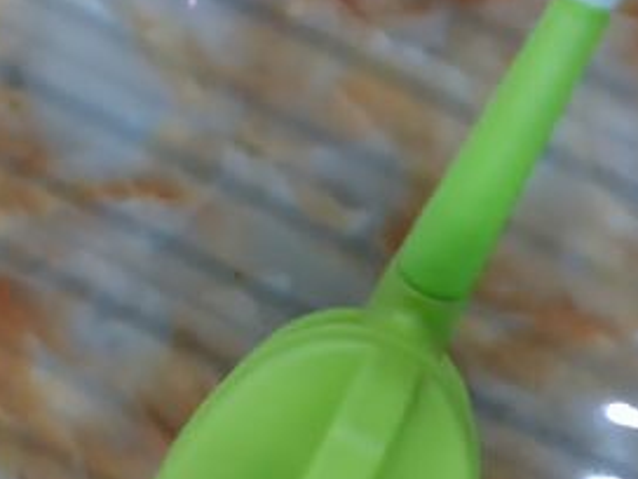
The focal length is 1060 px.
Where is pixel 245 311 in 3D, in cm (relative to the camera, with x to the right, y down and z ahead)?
(-3.6, 3.5, 51.6)

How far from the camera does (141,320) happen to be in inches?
20.45

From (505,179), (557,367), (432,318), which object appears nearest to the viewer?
(505,179)

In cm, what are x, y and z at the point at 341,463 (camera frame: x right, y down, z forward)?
(0.7, 7.3, 34.0)

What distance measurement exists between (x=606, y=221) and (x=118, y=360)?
0.24 m

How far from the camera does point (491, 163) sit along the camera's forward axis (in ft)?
1.34

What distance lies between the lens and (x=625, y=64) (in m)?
0.51

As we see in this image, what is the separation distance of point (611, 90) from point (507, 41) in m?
0.05

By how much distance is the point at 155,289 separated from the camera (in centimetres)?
52.0

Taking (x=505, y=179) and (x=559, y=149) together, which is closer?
(x=505, y=179)

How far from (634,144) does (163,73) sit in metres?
0.23

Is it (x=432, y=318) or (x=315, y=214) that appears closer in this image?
(x=432, y=318)

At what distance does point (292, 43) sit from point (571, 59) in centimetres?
17.6

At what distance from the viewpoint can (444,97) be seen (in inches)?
20.21

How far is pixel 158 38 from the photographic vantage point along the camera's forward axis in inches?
20.61

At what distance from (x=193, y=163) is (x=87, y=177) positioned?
5.3cm

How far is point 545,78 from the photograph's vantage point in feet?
1.26

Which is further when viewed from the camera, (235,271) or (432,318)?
(235,271)

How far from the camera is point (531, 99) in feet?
1.28

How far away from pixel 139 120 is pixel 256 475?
0.22 meters

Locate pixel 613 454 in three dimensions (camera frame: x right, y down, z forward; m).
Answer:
(0.140, 0.102, 0.503)

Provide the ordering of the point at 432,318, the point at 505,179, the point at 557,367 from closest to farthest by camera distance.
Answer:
the point at 505,179 → the point at 432,318 → the point at 557,367

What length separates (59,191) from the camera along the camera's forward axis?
52.4 centimetres
